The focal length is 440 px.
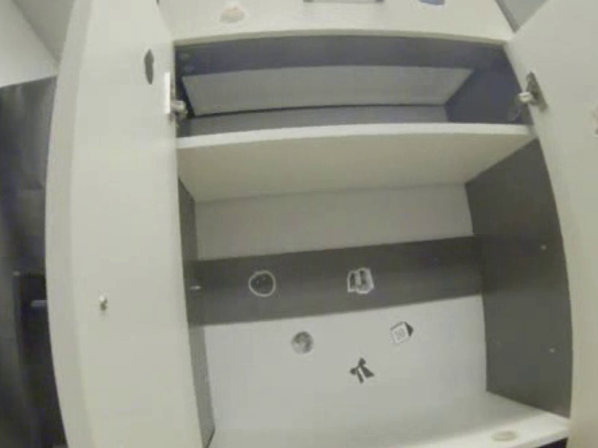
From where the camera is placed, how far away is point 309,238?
74.9 cm

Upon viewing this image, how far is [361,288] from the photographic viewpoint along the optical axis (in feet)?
2.42

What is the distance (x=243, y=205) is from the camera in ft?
2.46

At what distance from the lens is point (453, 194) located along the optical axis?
0.77m

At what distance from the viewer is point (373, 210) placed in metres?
0.76

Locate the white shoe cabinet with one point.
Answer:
(341, 152)
